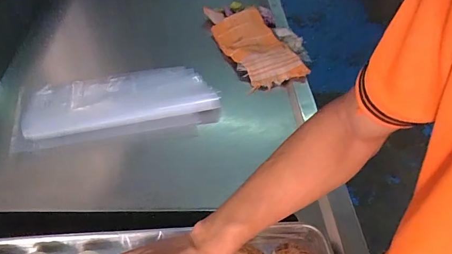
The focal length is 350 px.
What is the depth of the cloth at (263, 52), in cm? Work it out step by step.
Edge pixels: (205, 7), (274, 87)
True size ≈ 25.0 cm
Apparent size = √((274 − 205)² + (87 − 7)²) = 106 px
Depth = focal length × true size ÷ apparent size = 350 × 25.0 ÷ 106 = 82.5 cm
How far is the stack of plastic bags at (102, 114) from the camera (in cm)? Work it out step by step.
Edge pixels: (12, 128), (219, 96)
True size ≈ 41.1 cm
Apparent size = √((219 − 12)² + (128 − 96)²) = 209 px
Depth = focal length × true size ÷ apparent size = 350 × 41.1 ÷ 209 = 68.8 cm
